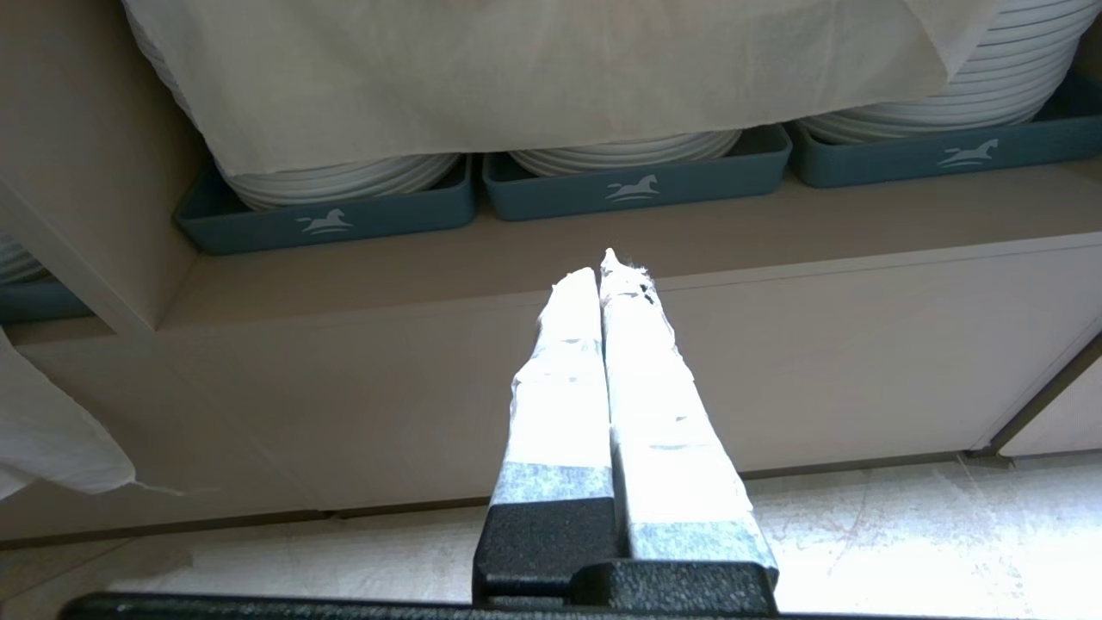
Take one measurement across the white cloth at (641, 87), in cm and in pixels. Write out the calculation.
True size ≈ 53.2 cm
Opposite edges: (179, 87), (941, 87)
Size in pixels = 941 - 179 = 762 px
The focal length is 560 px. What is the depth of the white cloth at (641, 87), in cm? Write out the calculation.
Distance from the camera = focal length × true size / size in pixels = 560 × 53.2 / 762 = 39.1 cm
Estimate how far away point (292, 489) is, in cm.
65.4
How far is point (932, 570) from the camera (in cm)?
62.3
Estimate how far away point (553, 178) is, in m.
0.45
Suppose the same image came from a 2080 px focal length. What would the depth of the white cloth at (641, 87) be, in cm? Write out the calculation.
Distance from the camera = focal length × true size / size in pixels = 2080 × 53.2 / 762 = 145.2 cm
